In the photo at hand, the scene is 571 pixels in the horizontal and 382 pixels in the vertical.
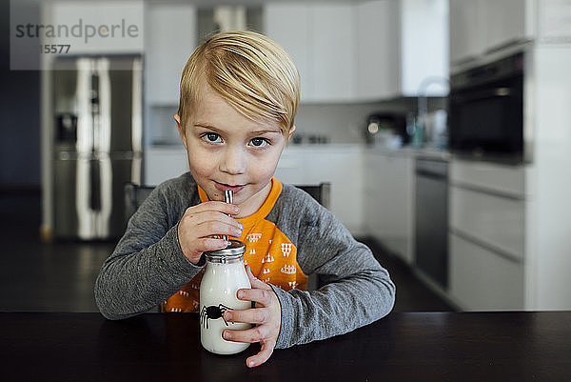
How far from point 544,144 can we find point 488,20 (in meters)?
0.71

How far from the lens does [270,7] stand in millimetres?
5266

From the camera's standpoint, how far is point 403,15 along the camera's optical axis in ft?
14.6

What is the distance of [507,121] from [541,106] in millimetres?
213

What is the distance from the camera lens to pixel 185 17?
525 centimetres

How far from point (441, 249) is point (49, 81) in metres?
3.75

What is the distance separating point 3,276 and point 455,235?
2.76 meters

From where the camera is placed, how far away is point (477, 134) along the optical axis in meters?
2.60

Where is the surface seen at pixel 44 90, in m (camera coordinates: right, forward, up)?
(-2.14, 5.03, 0.89)

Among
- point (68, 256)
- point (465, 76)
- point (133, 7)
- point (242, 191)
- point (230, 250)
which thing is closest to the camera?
point (230, 250)

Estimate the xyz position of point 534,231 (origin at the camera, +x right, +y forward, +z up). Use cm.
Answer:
(91, 207, -15)

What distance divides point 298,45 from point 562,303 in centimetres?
382

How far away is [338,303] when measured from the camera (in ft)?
2.30

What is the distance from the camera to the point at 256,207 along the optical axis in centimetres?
86

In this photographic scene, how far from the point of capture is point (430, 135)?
171 inches

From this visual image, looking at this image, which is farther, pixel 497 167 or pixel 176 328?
pixel 497 167

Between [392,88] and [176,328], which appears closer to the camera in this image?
[176,328]

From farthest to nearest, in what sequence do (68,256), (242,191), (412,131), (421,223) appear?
(412,131) > (68,256) > (421,223) > (242,191)

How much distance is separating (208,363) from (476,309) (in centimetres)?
228

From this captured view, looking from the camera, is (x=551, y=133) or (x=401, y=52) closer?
(x=551, y=133)

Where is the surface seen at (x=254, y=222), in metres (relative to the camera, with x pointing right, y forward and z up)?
(-0.05, 0.86, -0.05)

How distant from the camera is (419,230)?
3416 mm

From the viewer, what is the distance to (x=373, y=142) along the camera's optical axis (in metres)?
5.48
